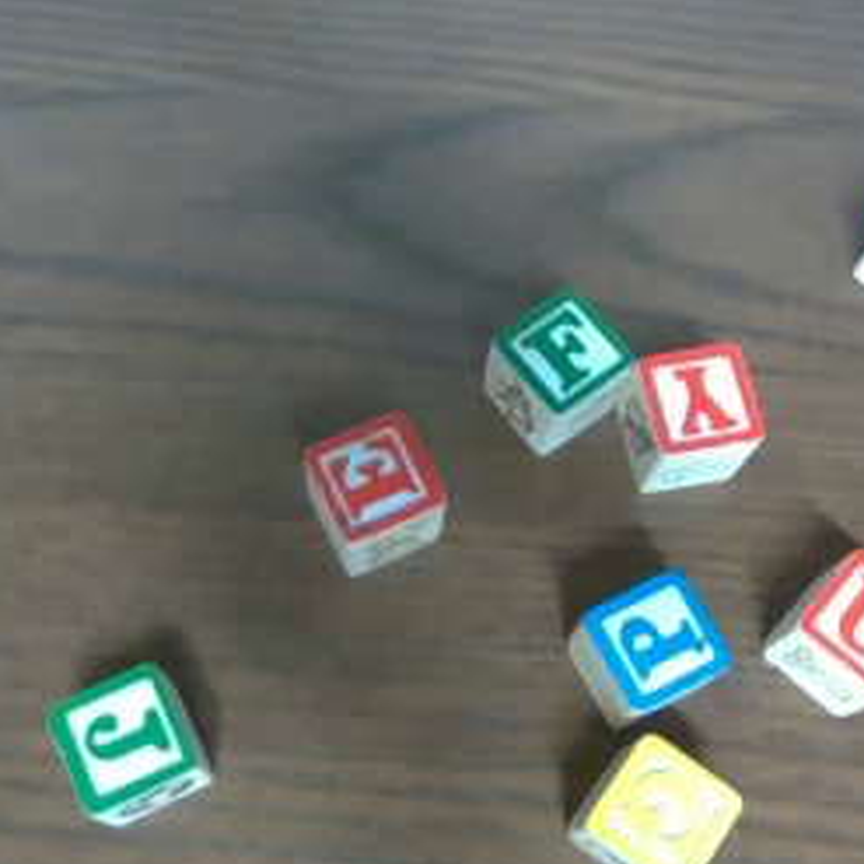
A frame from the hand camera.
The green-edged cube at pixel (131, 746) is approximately 3.1 centimetres in width.
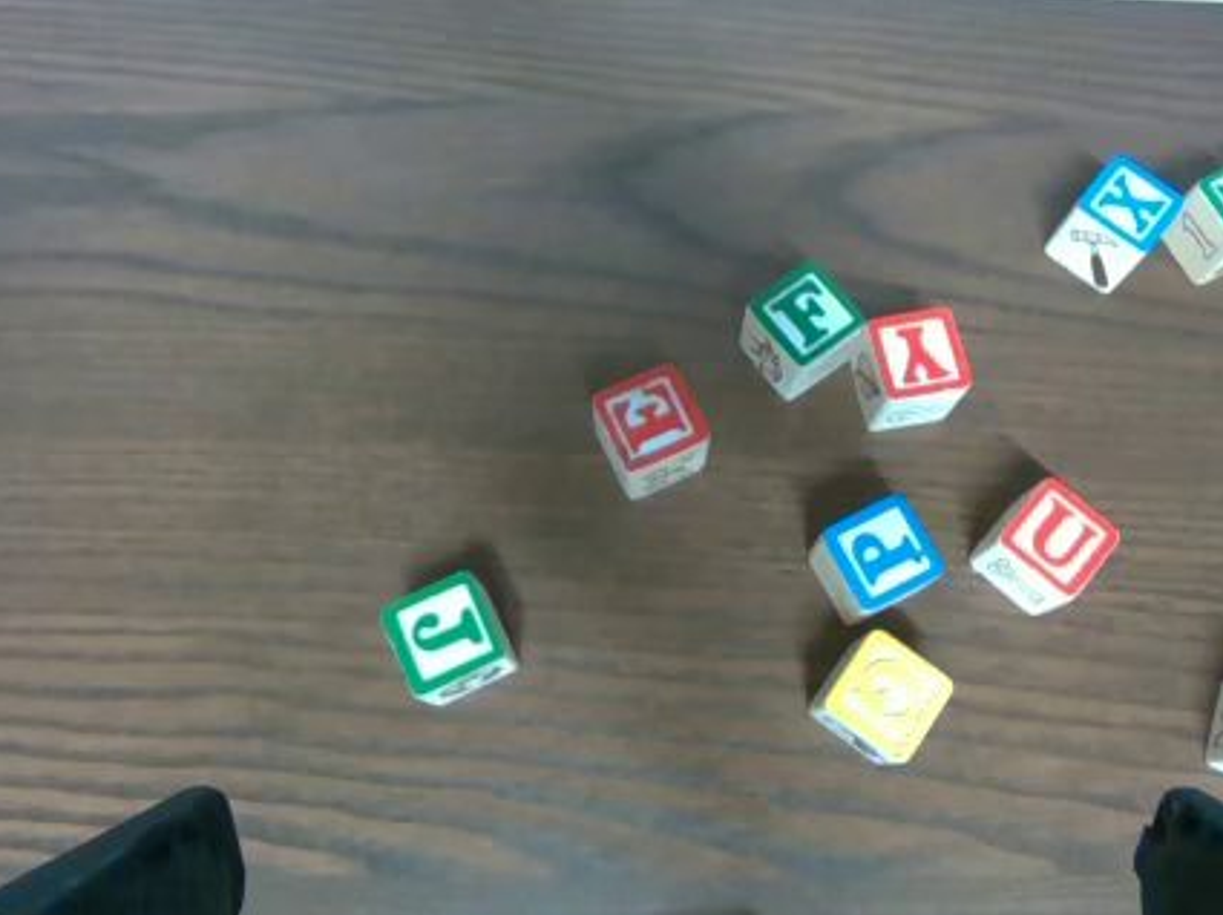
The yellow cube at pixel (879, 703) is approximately 3.3 centimetres in width.
